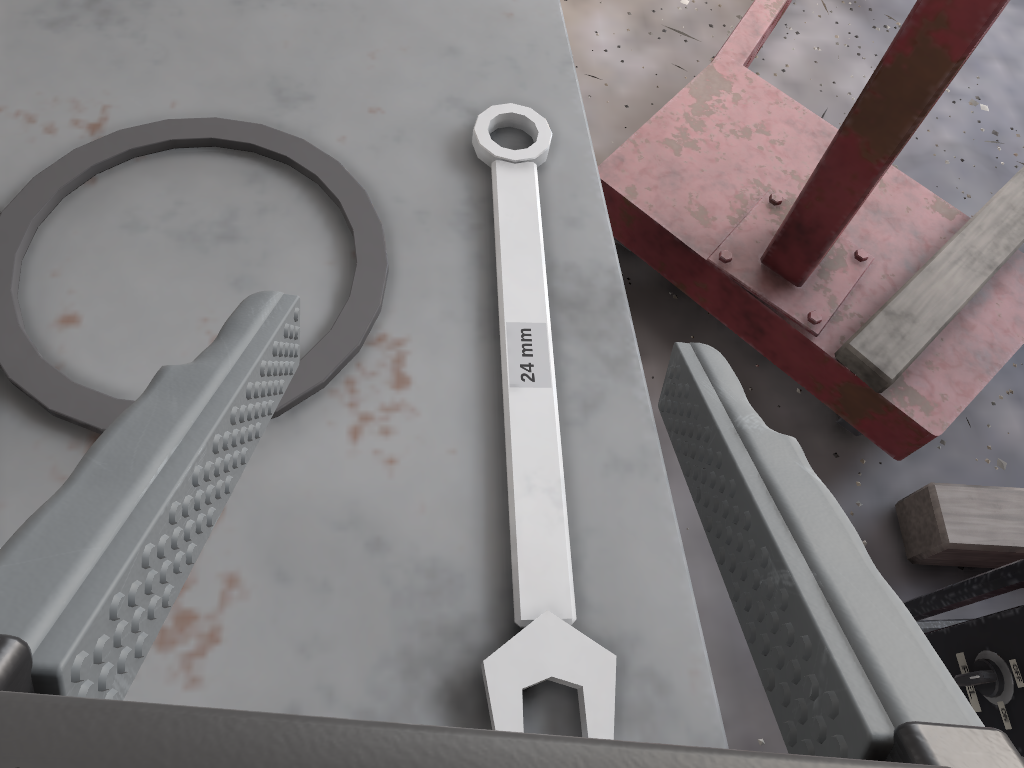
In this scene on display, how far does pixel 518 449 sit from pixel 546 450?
0.012 meters

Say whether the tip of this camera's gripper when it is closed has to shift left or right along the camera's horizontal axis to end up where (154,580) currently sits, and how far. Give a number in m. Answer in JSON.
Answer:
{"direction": "left", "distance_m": 0.038}

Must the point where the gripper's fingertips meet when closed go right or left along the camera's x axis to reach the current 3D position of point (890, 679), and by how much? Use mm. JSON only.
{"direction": "right", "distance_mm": 48}

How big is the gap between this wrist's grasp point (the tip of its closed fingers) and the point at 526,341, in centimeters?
18.0

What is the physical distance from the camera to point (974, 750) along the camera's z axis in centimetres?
7.7

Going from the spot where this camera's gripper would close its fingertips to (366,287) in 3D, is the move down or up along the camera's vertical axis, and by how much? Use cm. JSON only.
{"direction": "up", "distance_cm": 3.8}

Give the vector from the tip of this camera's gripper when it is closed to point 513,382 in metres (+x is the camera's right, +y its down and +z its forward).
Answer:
(0.006, 0.006, 0.169)

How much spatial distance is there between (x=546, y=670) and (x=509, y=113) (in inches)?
11.24

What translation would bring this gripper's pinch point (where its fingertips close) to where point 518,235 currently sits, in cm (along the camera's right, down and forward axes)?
(0.9, -6.7, 20.8)

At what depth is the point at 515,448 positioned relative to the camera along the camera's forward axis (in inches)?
12.69

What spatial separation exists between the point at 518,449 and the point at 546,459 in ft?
0.041

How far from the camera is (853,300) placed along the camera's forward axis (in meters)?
1.167

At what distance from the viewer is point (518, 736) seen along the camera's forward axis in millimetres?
61

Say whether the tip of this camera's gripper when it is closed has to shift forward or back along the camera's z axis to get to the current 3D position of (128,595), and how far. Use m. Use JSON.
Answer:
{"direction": "back", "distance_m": 0.081}

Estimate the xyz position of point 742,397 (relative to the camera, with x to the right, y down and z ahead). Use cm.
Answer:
(4.5, 0.3, 14.7)

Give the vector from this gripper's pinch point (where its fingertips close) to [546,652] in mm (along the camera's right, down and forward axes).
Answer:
(19, 107, 116)

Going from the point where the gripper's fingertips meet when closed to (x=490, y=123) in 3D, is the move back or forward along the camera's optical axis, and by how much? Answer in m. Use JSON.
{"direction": "forward", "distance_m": 0.241}

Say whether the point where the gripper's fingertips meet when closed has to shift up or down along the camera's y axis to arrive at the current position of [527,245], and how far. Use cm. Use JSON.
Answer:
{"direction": "up", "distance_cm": 6.1}

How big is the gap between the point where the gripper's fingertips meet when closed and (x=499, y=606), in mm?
162

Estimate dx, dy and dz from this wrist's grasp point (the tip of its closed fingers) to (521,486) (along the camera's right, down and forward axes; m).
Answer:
(0.010, 0.050, 0.147)
